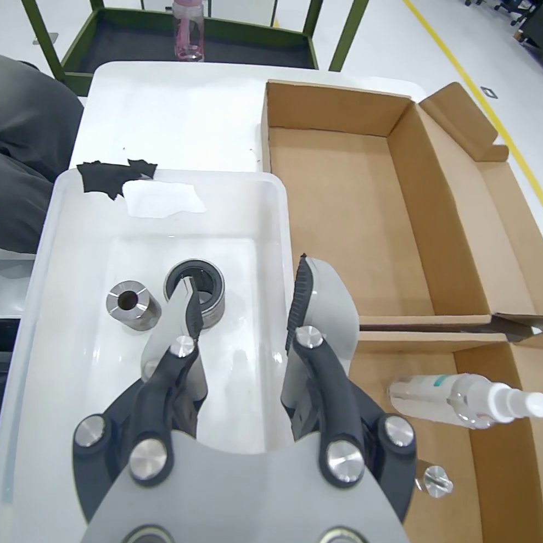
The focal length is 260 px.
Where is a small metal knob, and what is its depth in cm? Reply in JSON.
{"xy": [437, 482], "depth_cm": 20.8}
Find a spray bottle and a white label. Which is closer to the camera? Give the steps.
Spray bottle: at (454, 398), depth ≈ 19.2 cm
White label: at (164, 200), depth ≈ 26.0 cm
Compare the depths: 19.2 < 26.0
Closer to the camera: spray bottle
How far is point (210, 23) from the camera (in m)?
0.746
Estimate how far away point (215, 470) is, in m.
0.056
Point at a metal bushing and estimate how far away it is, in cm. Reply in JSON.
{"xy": [132, 306], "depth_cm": 24.7}
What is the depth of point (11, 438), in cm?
15.1
